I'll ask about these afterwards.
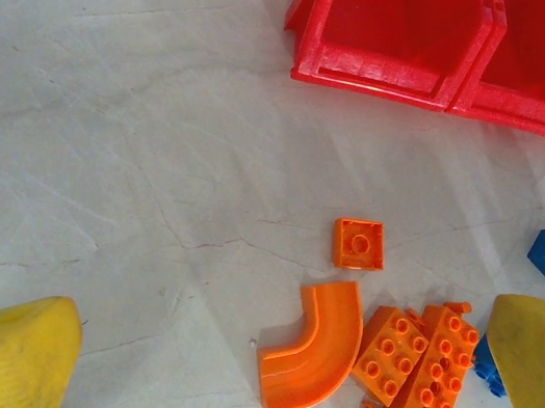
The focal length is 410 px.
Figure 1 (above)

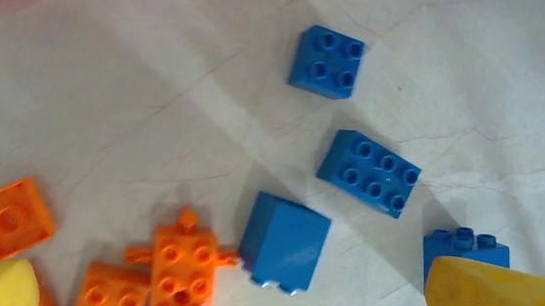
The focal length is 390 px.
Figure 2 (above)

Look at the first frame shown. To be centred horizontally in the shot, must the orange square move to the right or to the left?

left

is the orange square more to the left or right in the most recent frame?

left

